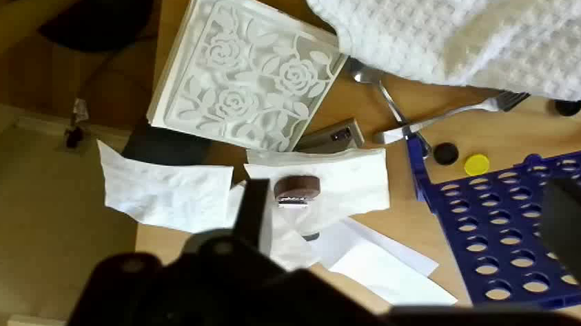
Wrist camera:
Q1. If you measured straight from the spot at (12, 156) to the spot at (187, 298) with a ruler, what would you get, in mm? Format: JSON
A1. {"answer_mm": 1433}

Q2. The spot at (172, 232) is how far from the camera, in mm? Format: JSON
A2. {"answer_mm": 754}

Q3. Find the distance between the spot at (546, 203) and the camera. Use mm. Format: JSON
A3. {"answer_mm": 155}

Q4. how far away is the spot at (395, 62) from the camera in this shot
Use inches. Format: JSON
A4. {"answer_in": 21.3}

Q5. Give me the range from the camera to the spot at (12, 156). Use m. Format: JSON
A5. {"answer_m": 1.361}

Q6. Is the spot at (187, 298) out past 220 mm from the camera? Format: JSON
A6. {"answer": false}

